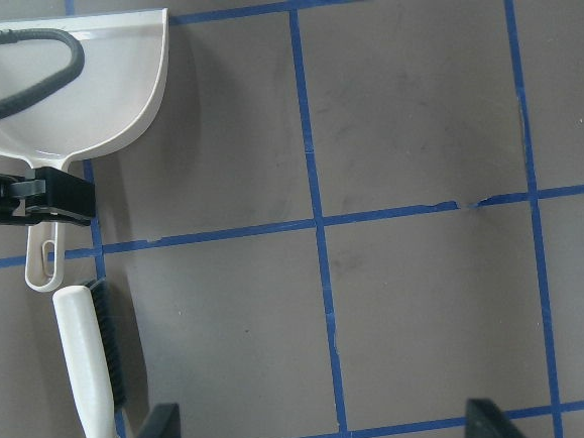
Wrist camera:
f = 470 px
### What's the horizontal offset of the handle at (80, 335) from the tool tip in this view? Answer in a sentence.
Lining my fingers up with the handle at (80, 335) takes a sideways move of 21.6 cm to the left.

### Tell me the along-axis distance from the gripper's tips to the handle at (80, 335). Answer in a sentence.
Along the gripper's pointing direction, the handle at (80, 335) lies ahead of the fingertips by 29.7 cm.

